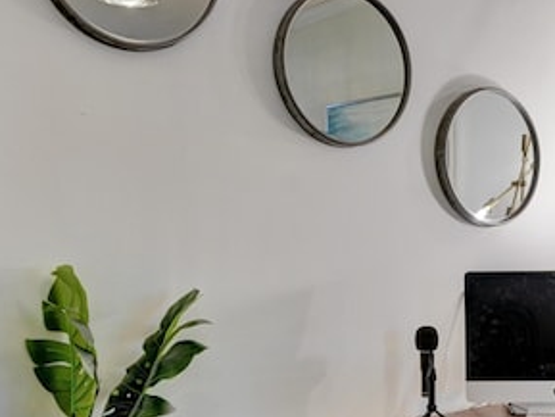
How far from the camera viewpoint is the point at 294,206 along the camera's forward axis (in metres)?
2.12

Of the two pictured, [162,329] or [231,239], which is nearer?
[162,329]

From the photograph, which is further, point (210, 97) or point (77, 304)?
point (210, 97)

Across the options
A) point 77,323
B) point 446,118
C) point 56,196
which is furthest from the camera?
point 446,118

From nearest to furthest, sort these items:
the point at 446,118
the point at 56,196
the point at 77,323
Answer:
the point at 77,323 → the point at 56,196 → the point at 446,118

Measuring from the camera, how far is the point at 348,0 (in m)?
2.23

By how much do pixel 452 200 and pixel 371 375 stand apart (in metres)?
0.61

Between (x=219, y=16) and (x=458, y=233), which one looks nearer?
(x=219, y=16)

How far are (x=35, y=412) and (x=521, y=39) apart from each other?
193cm

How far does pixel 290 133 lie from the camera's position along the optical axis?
213 centimetres

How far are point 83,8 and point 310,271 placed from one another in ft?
2.81

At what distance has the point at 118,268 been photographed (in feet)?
6.12

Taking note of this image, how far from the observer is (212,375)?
6.42 feet

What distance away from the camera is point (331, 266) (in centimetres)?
218

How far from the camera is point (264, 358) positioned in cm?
205

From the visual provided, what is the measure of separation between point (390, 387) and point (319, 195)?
0.62 m

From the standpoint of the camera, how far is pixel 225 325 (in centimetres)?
199

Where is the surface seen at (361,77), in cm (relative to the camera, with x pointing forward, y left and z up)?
(223, -24, 37)

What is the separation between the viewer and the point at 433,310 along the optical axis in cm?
237

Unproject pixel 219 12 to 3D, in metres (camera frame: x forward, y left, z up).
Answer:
(2.03, 0.14, 0.49)

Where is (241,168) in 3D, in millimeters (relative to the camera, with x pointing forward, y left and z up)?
(2046, 89, 101)

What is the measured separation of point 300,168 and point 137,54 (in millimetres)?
511

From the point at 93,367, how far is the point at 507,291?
1279 mm
